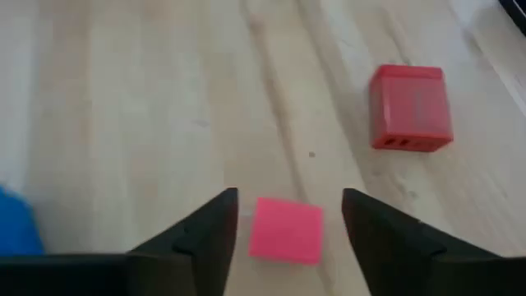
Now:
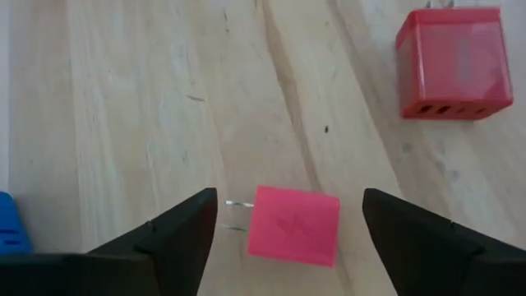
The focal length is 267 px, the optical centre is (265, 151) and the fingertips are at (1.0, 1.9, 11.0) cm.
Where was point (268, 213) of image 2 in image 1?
[267, 220]
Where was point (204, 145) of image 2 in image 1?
[208, 163]
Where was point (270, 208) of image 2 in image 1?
[269, 216]
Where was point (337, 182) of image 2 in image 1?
[321, 197]
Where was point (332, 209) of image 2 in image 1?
[317, 217]
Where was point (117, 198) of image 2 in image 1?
[128, 206]
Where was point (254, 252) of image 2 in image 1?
[255, 252]
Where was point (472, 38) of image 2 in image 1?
[424, 89]
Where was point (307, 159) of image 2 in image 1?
[296, 179]
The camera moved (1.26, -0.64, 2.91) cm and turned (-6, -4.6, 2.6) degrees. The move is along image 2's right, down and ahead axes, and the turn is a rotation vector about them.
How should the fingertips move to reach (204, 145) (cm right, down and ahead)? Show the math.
Same point in image 1: (208, 163)
Lens distortion: small
With the camera's turn undone = (208, 163) rotated by (6, 4.6, -2.6) degrees = (230, 137)
Disparity in x = 230 − 204 = 26 px
Pixels from centre = 230 − 265 = -35 px
Depth = (focal length × move right − pixels from centre × move ahead) / disparity = (267 × 1.26 − (-35) × 2.91) / 26 = (336.42 − (-101.85)) / 26 = 438.27 / 26 = 16.9 cm
Right of the camera = (x − centre x) × depth / focal length = (204 − 265) × 16.9 / 267 = -3.9 cm
Down from the camera = (y − centre y) × depth / focal length = (145 − 151) × 16.9 / 267 = -0.4 cm
From the fingertips = (right, down, depth) − fingertips = (-3.9, -0.4, 16.9) − (1.0, 1.9, 11.0) = (-4.9, -2.3, 5.9) cm
Between the fingers? no
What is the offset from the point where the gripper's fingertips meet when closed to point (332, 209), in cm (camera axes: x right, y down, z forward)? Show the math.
Same point in image 1: (317, 217)
Lens distortion: small
With the camera's turn undone = (317, 217) rotated by (6, 4.6, -2.6) degrees = (341, 186)
Disparity in y = 186 − 209 = -23 px
Pixels from centre = 186 − 151 = 35 px
Depth = (focal length × move down − pixels from centre × move ahead) / disparity = (267 × (-0.64) − 35 × 2.91) / (-23) = (-170.88 − 101.85) / (-23) = -272.73 / (-23) = 11.9 cm
Right of the camera = (x − centre x) × depth / focal length = (332 − 265) × 11.9 / 267 = 3.0 cm
Down from the camera = (y − centre y) × depth / focal length = (209 − 151) × 11.9 / 267 = 2.6 cm
From the fingertips = (right, down, depth) − fingertips = (3.0, 2.6, 11.9) − (1.0, 1.9, 11.0) = (2.0, 0.7, 0.9) cm
Between the fingers? maybe
